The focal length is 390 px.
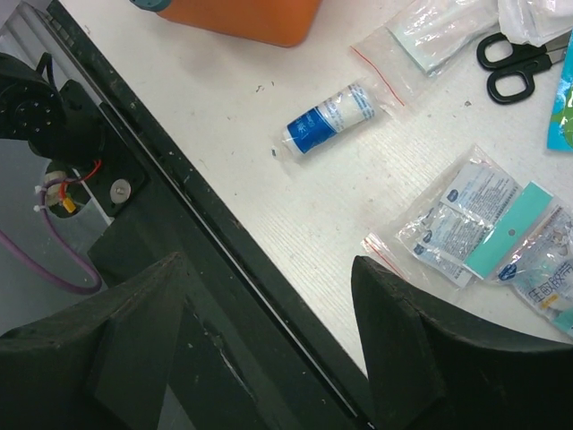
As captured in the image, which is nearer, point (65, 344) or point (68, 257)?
point (65, 344)

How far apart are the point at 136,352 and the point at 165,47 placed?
1.479 feet

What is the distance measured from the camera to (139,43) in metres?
0.477

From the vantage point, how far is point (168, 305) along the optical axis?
121 mm

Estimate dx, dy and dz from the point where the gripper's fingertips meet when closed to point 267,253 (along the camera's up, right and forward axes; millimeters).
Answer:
(-19, -12, 231)

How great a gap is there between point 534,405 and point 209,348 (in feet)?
1.224

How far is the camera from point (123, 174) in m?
0.451

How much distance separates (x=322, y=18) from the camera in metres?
0.391

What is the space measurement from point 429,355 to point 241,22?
0.375m

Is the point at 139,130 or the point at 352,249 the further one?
the point at 139,130

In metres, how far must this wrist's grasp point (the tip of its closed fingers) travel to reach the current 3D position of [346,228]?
0.215

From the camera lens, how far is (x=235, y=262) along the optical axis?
0.395 metres

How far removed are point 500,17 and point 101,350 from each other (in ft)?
1.230

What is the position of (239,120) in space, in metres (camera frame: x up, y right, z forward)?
(0.100, -0.050, 0.411)

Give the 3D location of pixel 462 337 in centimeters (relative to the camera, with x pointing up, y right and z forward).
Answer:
(-2.2, 3.2, 7.1)

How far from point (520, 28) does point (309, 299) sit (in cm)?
28.5

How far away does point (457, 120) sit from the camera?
0.334m

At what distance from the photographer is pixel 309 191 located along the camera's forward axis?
1.223ft

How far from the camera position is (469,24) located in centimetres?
33.1

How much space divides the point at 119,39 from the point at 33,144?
0.193 m

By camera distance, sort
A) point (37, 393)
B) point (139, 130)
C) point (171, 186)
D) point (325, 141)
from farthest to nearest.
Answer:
point (139, 130)
point (171, 186)
point (325, 141)
point (37, 393)

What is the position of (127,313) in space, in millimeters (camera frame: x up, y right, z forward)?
(-23, -36, 87)

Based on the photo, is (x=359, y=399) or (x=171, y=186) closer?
(x=359, y=399)

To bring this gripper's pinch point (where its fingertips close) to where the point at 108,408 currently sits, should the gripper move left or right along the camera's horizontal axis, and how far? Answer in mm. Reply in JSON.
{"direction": "left", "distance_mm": 29}

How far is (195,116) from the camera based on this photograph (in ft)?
1.417

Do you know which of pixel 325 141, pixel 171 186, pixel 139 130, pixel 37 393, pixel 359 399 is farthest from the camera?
pixel 139 130

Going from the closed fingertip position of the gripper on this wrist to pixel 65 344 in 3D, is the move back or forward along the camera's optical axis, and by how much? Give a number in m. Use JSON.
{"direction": "back", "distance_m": 0.086}
